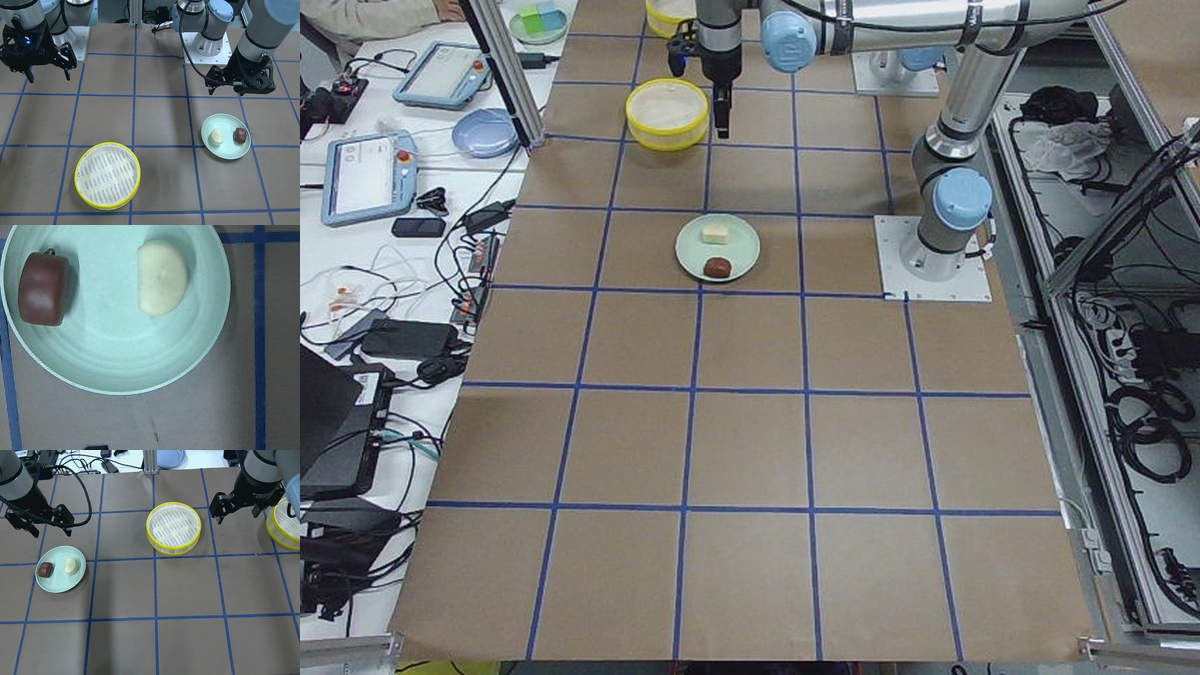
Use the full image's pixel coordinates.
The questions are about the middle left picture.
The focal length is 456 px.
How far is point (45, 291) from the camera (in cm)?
38.5
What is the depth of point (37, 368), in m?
0.442
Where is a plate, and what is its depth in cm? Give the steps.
Pixel: (114, 383)
Opposite edges: (0, 273), (230, 291)
Span in the image = sqrt((230 - 0)^2 + (291 - 273)^2) = 231 px
True span ≈ 20.2 cm
Depth = focal length * true span / span in the image = 456 * 20.2 / 231 = 39.9 cm
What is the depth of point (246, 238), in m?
0.420
